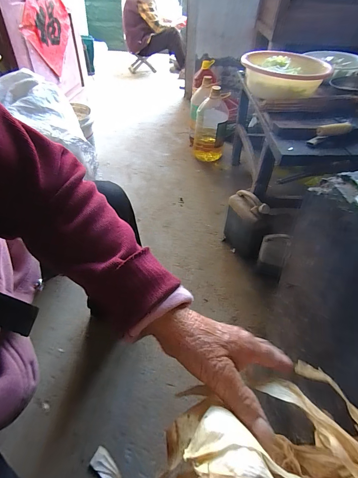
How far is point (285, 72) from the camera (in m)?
0.896
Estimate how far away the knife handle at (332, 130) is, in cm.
75.2
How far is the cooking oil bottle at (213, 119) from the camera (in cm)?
142.8
